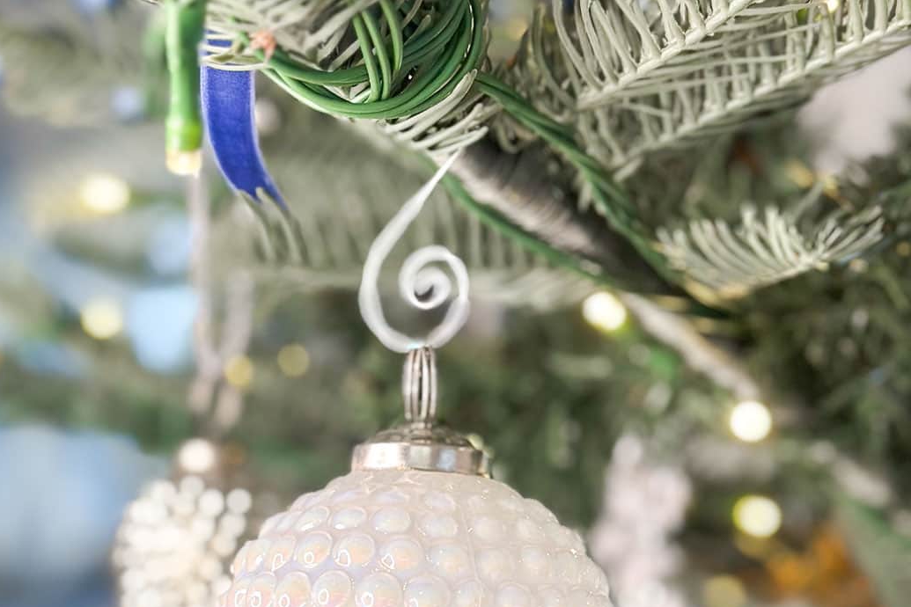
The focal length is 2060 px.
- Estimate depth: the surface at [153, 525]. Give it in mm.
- 554 mm
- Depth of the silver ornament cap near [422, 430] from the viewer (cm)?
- 40.8 cm
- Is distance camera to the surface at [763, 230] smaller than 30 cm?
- No
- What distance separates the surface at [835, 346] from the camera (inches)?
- 19.9 in
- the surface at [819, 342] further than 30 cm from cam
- Yes
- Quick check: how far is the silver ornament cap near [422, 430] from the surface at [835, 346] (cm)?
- 14.3 cm
